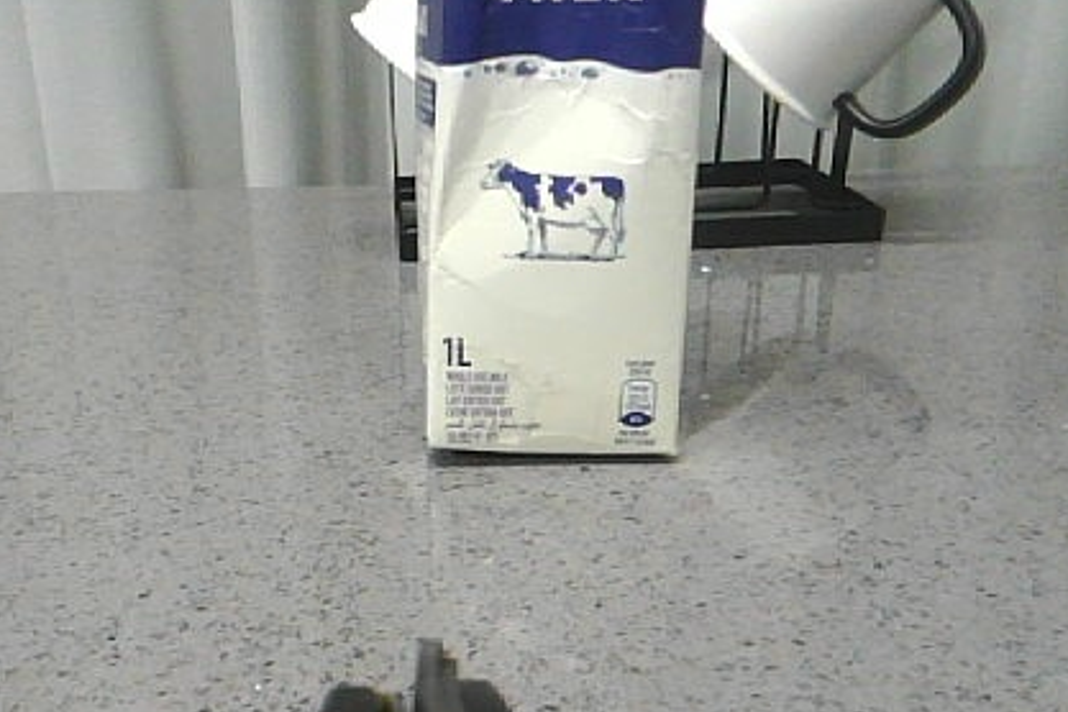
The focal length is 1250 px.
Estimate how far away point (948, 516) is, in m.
0.333
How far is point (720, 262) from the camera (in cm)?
56.6
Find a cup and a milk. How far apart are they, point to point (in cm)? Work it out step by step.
Cup: pixel (815, 1), depth ≈ 51.5 cm
Milk: pixel (559, 32), depth ≈ 32.2 cm
Difference in the image plane ≈ 15.1 cm
Depth difference = 51.5 − 32.2 = 19.3 cm
Total distance = √(difference in the image plane² + depth difference²) = √(15.1² + 19.3²) = 24.5 cm
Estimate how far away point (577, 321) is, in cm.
35.0
